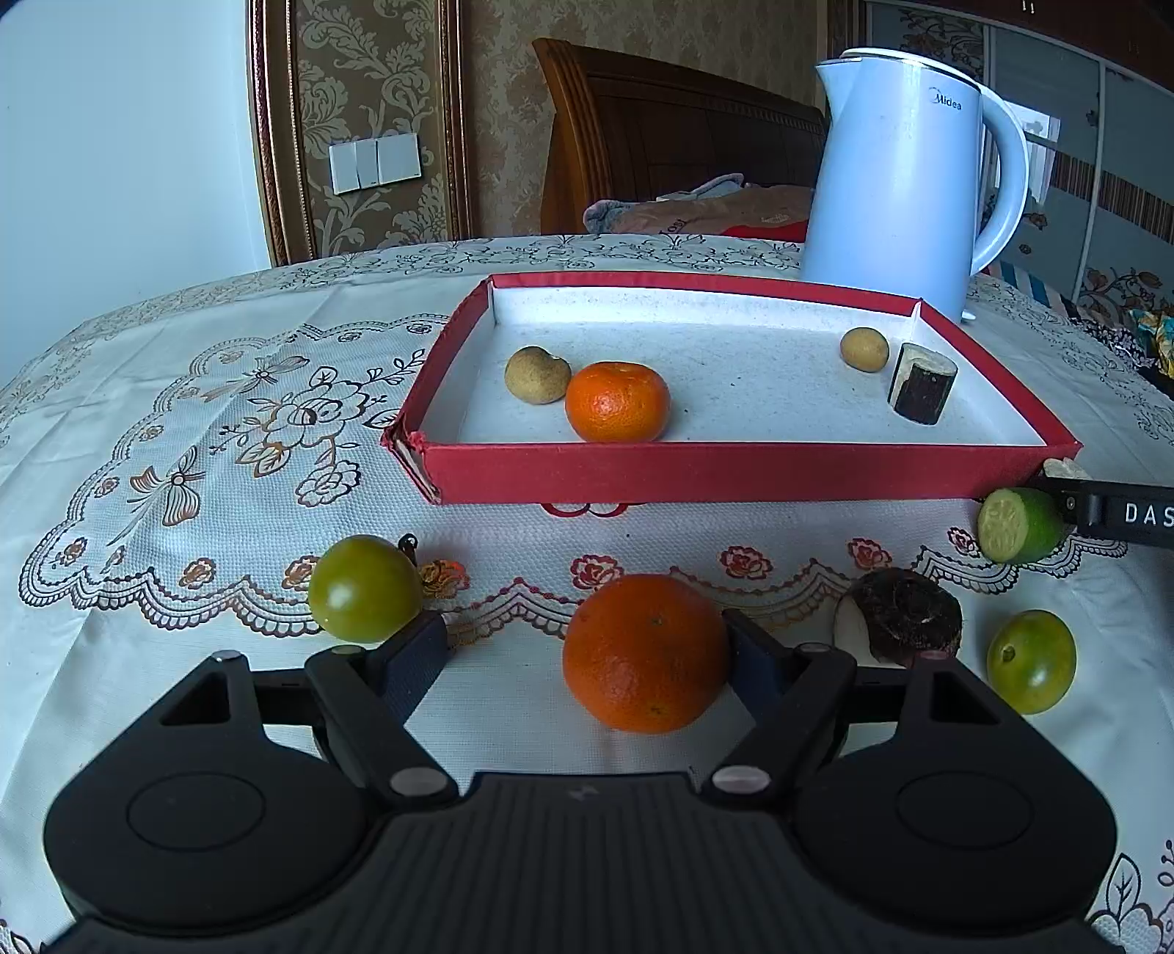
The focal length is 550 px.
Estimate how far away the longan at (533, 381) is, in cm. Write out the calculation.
Actual span: about 2.6 cm
Edges: (524, 401), (548, 353)
Span in the image = sqrt((548 - 524)^2 + (401 - 353)^2) = 54 px
Distance from the camera = focal length * actual span / span in the image = 550 * 2.6 / 54 = 26.5 cm
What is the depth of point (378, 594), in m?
0.151
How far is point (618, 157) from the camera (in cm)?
111.9
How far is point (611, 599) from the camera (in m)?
0.136
